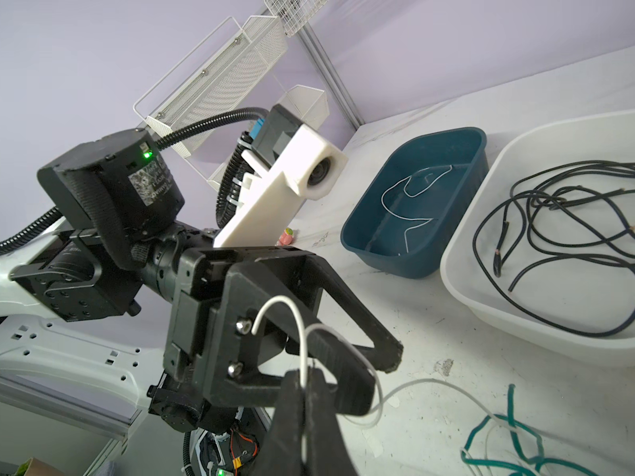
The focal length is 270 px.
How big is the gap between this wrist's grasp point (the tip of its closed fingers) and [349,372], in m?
0.024

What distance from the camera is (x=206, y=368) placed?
129 millimetres

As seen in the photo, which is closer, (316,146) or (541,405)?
(316,146)

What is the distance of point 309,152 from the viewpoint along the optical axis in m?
0.136

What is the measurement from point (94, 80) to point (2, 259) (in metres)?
0.461

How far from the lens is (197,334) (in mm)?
129

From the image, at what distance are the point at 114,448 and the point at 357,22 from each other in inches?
43.20

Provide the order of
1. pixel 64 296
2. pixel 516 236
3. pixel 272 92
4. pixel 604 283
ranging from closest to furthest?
pixel 64 296, pixel 604 283, pixel 516 236, pixel 272 92

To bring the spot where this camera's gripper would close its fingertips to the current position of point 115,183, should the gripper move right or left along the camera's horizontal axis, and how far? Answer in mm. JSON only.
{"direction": "left", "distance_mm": 107}

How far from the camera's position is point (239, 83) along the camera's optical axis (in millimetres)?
543

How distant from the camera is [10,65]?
42.7cm

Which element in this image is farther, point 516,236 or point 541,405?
point 516,236

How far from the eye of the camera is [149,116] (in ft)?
1.645

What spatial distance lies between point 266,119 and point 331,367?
120mm

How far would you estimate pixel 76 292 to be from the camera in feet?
0.602

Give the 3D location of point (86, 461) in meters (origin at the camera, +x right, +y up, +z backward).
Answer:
(-0.550, -0.497, -0.616)

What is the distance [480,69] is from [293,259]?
2.106 feet

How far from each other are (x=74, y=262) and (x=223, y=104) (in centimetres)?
44.8

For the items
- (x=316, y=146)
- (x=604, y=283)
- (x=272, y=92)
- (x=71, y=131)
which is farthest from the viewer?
(x=272, y=92)

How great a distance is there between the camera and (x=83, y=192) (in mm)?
137

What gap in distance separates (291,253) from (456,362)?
23.8cm

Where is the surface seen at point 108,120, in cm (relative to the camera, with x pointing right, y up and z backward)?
(-43.0, 22.7, -51.7)

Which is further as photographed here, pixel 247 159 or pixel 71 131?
pixel 71 131

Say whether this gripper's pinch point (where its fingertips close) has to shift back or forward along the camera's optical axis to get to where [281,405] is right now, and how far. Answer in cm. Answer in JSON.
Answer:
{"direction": "back", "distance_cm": 2.0}

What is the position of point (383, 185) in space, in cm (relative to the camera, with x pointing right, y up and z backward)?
(12.1, 9.3, -50.0)

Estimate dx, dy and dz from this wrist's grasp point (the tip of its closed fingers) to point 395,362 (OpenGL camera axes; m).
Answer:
(0.050, -0.017, -0.058)

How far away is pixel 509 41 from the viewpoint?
51.3cm
